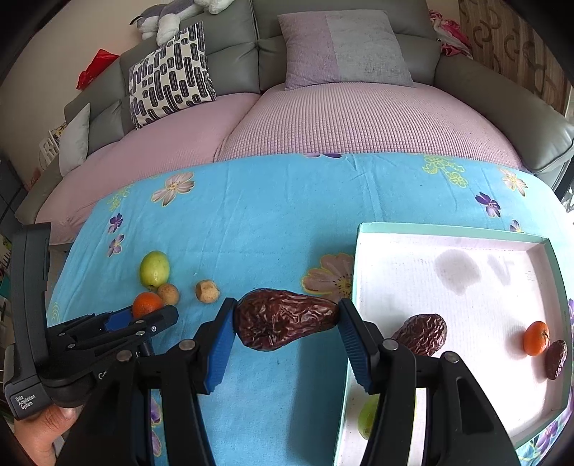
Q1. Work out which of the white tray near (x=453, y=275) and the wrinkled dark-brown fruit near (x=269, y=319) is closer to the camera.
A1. The wrinkled dark-brown fruit, it seems.

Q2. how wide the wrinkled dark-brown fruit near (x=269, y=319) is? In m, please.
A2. It measures about 0.028 metres.

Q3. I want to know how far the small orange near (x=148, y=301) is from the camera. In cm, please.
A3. Its depth is about 17.1 centimetres.

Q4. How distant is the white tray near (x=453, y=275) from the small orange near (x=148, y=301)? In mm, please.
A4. roughly 296 millimetres

